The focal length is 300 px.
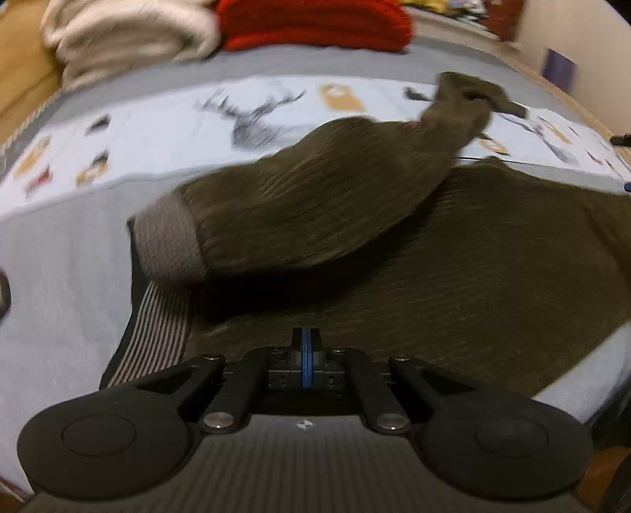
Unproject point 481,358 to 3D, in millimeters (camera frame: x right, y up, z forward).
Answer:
(118, -64, 167)

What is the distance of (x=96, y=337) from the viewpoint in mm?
178

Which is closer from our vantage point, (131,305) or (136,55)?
(131,305)

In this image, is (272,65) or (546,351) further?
(272,65)

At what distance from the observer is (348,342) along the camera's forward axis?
168mm

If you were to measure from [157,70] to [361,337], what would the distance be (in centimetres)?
83.0

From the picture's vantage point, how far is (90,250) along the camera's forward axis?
228 mm

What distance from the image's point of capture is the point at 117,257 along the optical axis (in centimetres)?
22.4

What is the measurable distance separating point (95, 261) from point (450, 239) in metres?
0.317

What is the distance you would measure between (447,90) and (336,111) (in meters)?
0.274

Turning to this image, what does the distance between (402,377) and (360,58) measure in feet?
2.608

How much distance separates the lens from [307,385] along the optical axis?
97 mm

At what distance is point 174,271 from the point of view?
0.519 ft

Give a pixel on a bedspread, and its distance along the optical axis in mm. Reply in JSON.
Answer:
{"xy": [157, 130], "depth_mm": 360}

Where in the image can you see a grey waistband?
(165,245)

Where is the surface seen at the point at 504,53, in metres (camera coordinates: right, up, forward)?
(1.147, 1.226, 1.070)

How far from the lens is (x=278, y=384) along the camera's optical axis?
0.096 m

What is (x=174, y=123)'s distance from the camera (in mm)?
373

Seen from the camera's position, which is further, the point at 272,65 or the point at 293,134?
the point at 272,65
